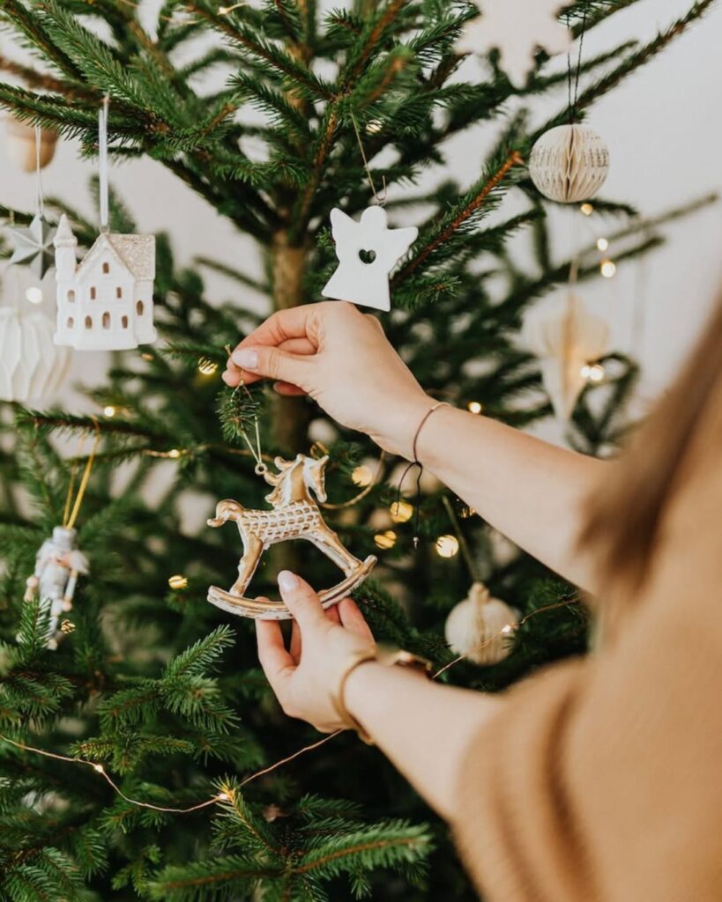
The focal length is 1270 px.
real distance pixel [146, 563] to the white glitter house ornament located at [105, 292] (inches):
18.3
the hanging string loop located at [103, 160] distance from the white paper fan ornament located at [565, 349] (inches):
17.2
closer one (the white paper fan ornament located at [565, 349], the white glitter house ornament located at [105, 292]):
white glitter house ornament
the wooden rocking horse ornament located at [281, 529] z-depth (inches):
34.7
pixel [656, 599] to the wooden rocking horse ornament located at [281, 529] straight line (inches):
12.6
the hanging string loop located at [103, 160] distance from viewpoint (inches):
32.5
